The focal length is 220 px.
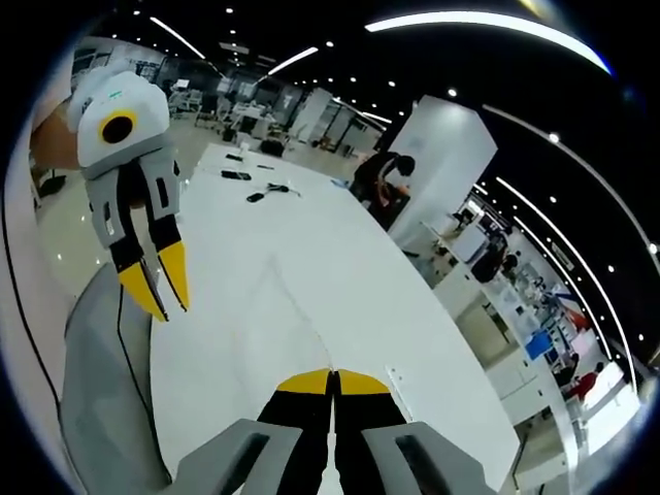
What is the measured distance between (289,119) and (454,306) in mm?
6480

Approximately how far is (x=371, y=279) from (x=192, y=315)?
665 millimetres

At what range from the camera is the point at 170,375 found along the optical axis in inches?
11.04

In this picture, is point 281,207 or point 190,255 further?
point 281,207

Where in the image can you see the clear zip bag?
(278, 328)

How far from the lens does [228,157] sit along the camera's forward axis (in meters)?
1.16

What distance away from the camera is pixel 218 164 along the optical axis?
1.00 m

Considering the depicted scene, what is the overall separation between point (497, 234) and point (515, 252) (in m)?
2.21

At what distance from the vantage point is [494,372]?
169.9 cm

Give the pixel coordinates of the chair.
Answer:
[103,392]

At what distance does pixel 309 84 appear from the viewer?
4.77m

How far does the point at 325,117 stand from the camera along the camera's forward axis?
5536mm

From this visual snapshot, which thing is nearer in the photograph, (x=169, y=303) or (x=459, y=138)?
(x=169, y=303)

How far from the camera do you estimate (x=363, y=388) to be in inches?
3.40

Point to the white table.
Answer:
[340, 258]

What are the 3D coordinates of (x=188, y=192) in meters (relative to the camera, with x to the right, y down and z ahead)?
(-0.569, -0.295, 0.695)

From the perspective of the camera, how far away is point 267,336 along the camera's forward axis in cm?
46.4

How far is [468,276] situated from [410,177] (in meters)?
1.57

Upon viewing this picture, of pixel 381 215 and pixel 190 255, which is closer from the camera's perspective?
pixel 190 255

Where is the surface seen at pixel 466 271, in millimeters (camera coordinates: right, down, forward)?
(1542, 63, 2137)
